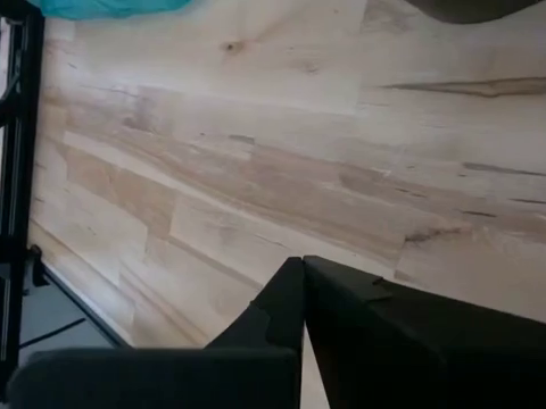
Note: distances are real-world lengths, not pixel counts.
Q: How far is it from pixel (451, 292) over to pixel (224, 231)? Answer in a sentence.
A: The distance separating pixel (451, 292) and pixel (224, 231) is roughly 0.172 m.
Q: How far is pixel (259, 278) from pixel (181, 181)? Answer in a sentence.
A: As the crow flies, pixel (259, 278) to pixel (181, 181) is 0.120 m.
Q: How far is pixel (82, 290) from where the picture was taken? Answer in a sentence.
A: The camera is separated from pixel (82, 290) by 0.459 m.
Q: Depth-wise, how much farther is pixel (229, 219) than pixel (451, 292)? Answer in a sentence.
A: The distance from the camera to pixel (229, 219) exceeds that to pixel (451, 292) by 0.101 m.
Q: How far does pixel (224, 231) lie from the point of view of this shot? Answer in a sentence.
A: Along the camera's viewing axis, pixel (224, 231) is 0.301 m out.
